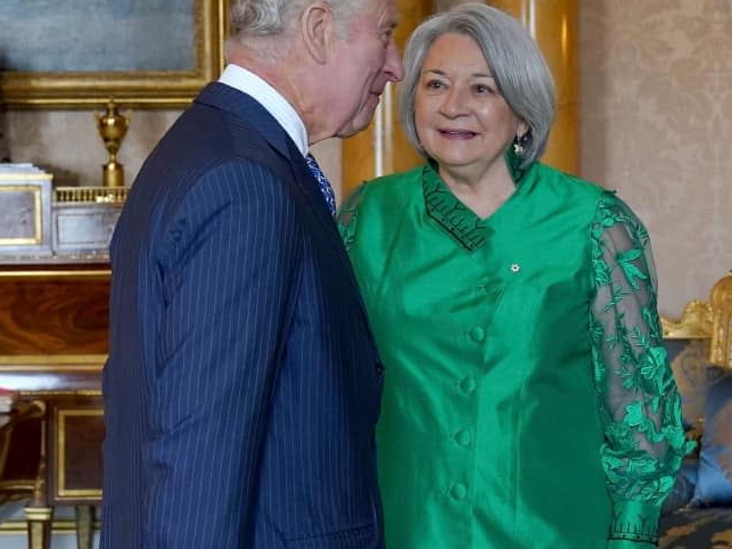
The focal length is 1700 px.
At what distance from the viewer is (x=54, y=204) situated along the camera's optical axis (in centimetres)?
576

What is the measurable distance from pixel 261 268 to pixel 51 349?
15.2ft

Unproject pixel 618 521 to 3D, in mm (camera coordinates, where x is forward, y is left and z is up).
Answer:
(2194, -328, -320)

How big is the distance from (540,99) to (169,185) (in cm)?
76

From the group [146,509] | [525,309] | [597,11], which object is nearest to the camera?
[146,509]

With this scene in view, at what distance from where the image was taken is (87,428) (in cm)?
567

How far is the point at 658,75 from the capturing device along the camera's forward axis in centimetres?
611

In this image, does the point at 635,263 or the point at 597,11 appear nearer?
the point at 635,263

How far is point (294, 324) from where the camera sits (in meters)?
1.66

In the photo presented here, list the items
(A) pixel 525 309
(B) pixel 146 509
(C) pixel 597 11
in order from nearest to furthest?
(B) pixel 146 509 → (A) pixel 525 309 → (C) pixel 597 11

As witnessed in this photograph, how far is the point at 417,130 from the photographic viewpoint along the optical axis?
7.51 feet

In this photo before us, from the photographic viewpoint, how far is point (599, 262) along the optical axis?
2.20 meters

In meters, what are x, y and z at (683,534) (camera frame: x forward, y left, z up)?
(4.36, -0.82, -0.67)

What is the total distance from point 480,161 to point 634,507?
49 cm

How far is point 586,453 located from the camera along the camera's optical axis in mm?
2204

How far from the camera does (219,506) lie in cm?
159

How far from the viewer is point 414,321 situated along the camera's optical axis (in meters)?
2.17

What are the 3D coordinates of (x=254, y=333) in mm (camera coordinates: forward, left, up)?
(1587, 103, -55)

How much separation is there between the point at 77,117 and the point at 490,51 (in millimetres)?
4196

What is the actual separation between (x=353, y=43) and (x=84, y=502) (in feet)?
13.4

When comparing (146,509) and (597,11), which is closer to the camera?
(146,509)

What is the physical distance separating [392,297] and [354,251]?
103mm

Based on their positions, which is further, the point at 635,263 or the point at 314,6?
the point at 635,263
